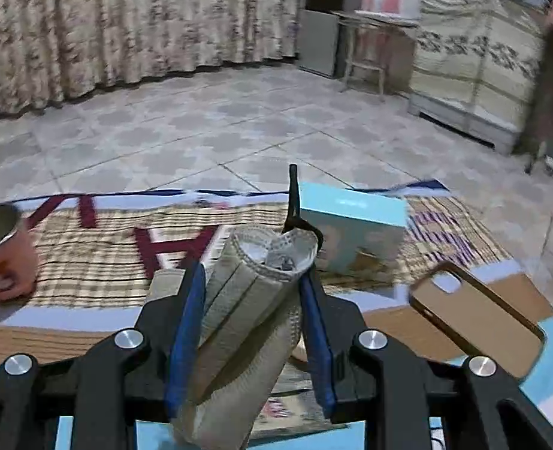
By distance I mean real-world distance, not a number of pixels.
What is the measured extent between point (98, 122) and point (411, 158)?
1594 mm

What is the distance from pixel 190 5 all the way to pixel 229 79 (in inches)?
23.43

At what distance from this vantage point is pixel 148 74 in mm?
2236

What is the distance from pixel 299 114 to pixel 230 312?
1.973m

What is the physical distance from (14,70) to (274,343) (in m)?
2.241

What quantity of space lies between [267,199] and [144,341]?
0.379m

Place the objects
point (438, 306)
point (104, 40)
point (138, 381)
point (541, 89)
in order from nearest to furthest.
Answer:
point (138, 381) → point (438, 306) → point (541, 89) → point (104, 40)

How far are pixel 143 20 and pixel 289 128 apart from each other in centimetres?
122.1

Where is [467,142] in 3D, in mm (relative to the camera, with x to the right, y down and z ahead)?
(1107, -439, 1892)

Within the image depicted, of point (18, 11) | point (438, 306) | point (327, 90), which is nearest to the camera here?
point (438, 306)

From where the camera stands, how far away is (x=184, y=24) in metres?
2.194

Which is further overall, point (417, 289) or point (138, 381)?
point (417, 289)

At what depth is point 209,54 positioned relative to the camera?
8.043ft

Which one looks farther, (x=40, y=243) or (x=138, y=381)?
(x=40, y=243)

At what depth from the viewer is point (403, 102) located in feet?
7.676

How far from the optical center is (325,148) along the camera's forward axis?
1656 millimetres

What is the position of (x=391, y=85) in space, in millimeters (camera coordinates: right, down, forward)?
(843, -976, 2441)

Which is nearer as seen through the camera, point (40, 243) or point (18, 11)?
point (40, 243)

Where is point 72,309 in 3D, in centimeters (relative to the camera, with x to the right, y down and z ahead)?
(-17.6, 7.9, 28.4)

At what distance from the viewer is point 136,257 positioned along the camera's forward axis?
1.143ft

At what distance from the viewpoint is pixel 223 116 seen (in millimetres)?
1881

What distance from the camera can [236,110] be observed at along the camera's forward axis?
1.966 meters

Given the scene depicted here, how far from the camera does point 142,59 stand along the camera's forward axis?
214.0 cm
